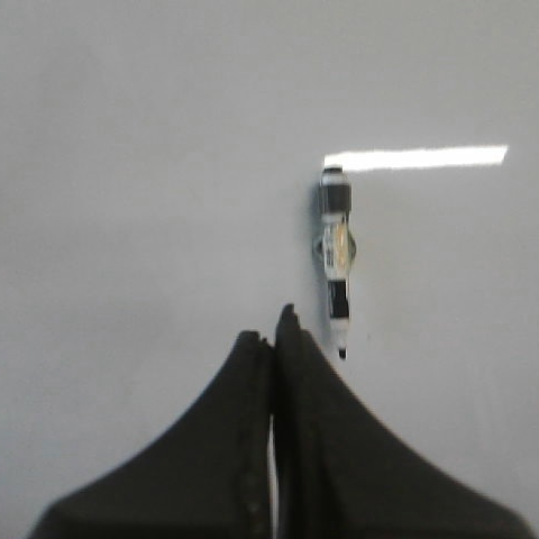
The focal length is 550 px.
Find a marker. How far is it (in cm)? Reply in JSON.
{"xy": [335, 190], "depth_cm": 36.9}
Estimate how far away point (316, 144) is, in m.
0.392
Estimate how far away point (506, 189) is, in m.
0.392
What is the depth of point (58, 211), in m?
0.399
